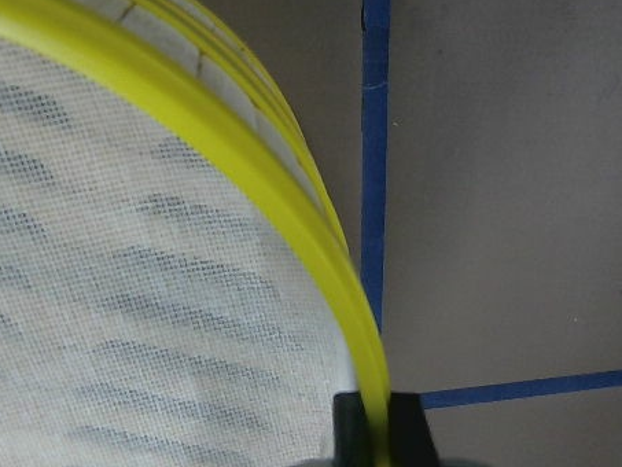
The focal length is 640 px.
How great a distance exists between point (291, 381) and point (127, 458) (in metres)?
0.057

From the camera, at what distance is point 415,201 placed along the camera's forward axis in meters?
0.266

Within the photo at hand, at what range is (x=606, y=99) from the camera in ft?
0.846

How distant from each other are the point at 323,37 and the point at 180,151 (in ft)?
0.309

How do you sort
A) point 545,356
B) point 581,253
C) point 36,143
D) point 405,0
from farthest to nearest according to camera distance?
point 545,356 > point 581,253 > point 405,0 > point 36,143

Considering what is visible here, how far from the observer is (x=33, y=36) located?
114 mm

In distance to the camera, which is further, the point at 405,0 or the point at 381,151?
the point at 381,151

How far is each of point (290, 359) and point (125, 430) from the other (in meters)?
0.055

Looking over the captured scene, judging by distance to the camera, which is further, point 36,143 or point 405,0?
point 405,0

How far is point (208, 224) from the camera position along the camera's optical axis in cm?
17.3

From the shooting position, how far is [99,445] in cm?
19.6

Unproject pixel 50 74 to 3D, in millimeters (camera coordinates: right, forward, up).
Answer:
(-63, 155, 38)

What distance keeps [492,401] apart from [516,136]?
0.449 ft

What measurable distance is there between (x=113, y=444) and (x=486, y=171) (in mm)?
174

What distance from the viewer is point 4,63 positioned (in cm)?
15.4

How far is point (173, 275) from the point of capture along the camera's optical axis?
0.180 metres

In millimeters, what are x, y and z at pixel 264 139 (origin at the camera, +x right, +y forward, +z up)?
(-10, 131, 19)

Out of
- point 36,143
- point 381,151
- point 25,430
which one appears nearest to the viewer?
point 36,143

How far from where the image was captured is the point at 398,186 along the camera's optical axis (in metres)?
0.263

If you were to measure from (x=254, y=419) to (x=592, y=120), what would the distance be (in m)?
0.181

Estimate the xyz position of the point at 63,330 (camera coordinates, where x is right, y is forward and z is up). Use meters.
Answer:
(-0.070, 0.184, -0.027)

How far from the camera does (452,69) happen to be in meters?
0.244

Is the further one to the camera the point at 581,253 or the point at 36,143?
the point at 581,253
